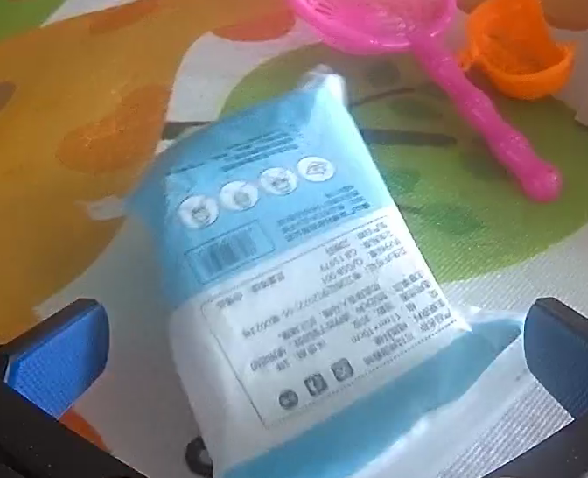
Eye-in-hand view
<question>Could you check which is nearer to the camera, the point at column 109, row 433 or the point at column 285, row 401?</question>
<answer>point at column 285, row 401</answer>
<question>How far back from the lens is the point at column 92, row 83 (metres)? Leave out the unit.</question>
<answer>0.273</answer>
<question>Say the depth of the point at column 44, row 249. Use metres. Leave out the unit.</question>
<answer>0.204</answer>
